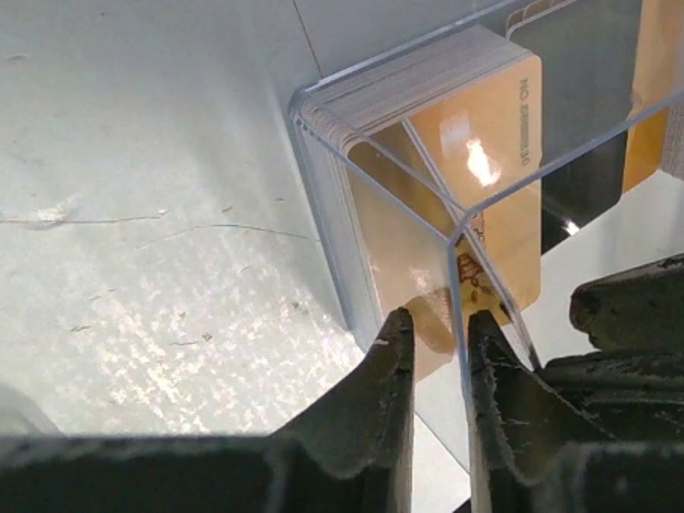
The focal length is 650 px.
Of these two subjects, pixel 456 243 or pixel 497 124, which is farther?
pixel 497 124

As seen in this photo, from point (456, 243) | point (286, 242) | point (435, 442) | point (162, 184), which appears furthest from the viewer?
point (435, 442)

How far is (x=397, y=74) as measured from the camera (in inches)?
5.94

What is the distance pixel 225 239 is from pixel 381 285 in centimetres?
3.9

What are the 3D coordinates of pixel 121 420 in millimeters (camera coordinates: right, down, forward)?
(-54, 41, 177)

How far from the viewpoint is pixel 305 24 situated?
14.4cm

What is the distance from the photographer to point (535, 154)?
15.4 cm

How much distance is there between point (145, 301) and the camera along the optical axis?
16.1 cm

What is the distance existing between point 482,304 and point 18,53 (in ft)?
0.316

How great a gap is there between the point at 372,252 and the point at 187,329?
0.051 metres

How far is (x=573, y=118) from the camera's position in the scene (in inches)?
6.36

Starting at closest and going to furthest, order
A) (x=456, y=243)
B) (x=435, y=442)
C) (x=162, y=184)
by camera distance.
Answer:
(x=456, y=243)
(x=162, y=184)
(x=435, y=442)

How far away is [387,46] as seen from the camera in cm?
15.8

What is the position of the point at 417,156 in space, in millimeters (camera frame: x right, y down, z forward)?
(17, -22, 138)

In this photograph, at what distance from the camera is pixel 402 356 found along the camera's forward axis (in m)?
0.111

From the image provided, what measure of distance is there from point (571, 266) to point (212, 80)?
0.175 m

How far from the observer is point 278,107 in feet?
0.498

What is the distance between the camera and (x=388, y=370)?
10.4 centimetres

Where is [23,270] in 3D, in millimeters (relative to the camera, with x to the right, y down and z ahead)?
(-63, 3, 143)

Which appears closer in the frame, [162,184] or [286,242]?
[162,184]

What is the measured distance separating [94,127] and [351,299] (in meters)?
0.086

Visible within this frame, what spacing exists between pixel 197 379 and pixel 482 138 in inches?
3.90

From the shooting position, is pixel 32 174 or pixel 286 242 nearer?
pixel 32 174
